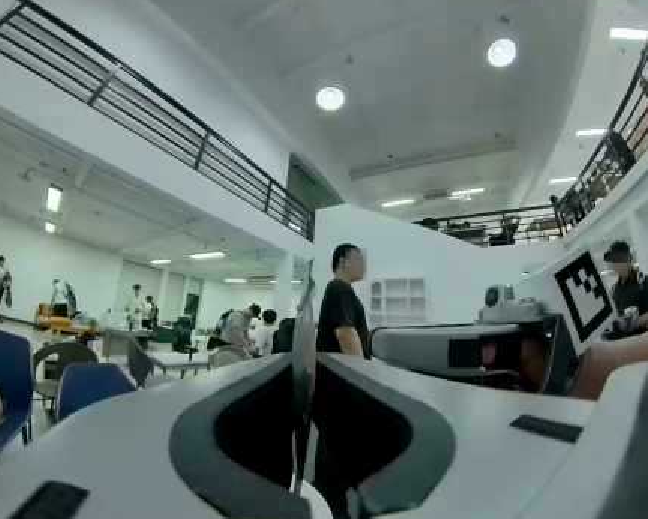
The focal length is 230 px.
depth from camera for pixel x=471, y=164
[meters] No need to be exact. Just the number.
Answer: 6.5
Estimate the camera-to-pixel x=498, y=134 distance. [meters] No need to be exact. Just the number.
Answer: 5.2
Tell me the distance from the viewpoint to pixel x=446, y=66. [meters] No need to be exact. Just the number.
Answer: 3.7
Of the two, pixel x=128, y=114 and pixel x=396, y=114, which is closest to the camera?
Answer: pixel x=128, y=114
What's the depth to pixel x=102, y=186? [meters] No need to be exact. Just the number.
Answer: 2.2
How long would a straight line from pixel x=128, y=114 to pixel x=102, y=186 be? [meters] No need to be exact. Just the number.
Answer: 1.2
